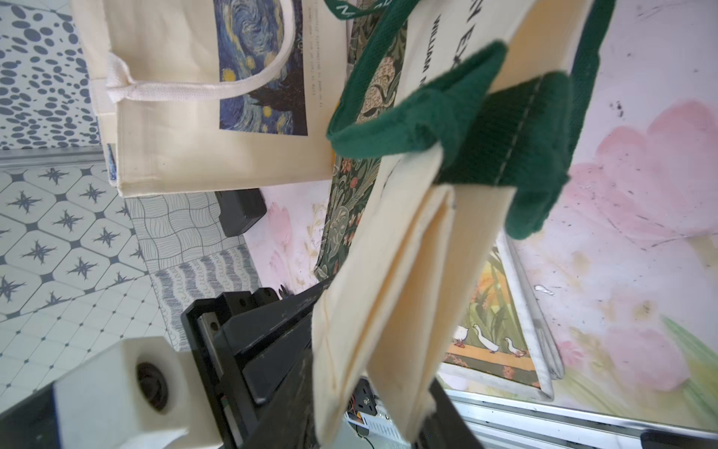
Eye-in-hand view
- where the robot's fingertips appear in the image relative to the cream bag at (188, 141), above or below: below
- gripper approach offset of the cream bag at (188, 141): 20.4 centimetres
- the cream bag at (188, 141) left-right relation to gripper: left
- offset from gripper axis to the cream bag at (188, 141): left 17.7 centimetres / up 3.9 centimetres
